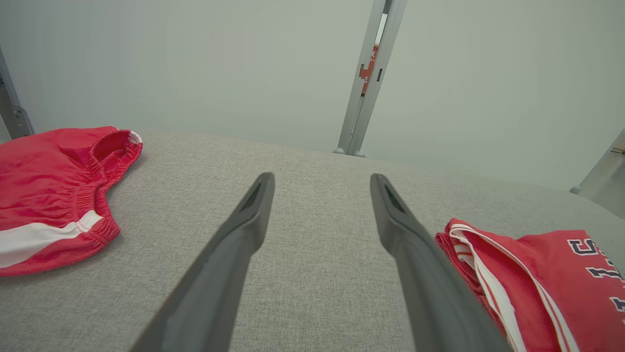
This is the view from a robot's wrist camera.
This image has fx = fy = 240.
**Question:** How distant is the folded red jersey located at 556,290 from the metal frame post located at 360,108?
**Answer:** around 59.8 cm

